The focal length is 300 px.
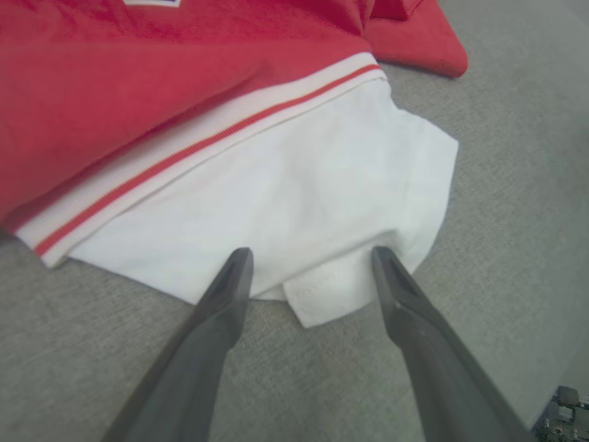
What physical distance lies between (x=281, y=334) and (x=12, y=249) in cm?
9.0

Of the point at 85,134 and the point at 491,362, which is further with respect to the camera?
the point at 491,362

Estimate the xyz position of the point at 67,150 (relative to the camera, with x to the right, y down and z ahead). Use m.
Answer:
(-0.068, -0.021, 0.094)

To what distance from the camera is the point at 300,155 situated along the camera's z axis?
119 millimetres

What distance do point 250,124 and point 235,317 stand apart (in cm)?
7.6

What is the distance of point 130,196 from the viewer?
10.6cm

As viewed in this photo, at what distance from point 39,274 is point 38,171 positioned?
0.032m

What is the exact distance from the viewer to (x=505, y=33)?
0.258 metres

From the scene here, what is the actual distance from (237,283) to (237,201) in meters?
0.037

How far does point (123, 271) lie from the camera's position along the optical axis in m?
0.102

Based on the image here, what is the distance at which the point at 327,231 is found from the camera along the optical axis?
0.342 ft

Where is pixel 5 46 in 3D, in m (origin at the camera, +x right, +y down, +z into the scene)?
(-0.095, -0.058, 0.100)

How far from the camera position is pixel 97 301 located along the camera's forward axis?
0.328 feet

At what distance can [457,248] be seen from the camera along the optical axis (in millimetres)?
147

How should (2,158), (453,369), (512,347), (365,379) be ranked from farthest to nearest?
(512,347) > (365,379) > (2,158) > (453,369)

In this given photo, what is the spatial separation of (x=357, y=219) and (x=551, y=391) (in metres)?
0.131

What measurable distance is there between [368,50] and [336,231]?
99mm

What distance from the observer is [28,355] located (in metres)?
0.090

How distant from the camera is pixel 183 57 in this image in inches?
4.41

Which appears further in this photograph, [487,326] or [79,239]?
[487,326]

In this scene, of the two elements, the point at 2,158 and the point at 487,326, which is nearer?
the point at 2,158

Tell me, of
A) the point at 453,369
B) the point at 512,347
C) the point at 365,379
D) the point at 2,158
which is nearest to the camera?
the point at 453,369

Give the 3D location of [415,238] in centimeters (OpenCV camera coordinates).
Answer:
(4.4, 0.7, 10.8)
